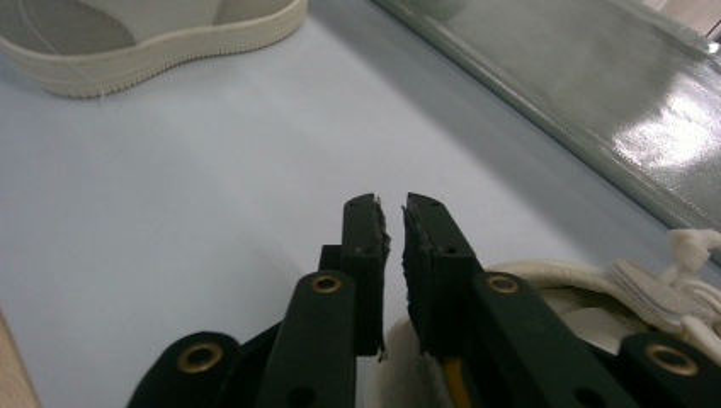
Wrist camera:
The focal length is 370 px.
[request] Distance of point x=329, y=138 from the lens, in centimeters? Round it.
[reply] Around 19 centimeters
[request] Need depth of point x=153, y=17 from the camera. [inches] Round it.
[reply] Around 7 inches
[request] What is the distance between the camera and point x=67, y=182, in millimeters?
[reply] Around 153 millimeters
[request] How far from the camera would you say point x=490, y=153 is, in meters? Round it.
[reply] Around 0.21 meters
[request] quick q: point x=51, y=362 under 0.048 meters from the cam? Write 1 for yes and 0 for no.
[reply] 0
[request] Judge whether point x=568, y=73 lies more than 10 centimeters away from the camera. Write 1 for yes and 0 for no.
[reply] 1
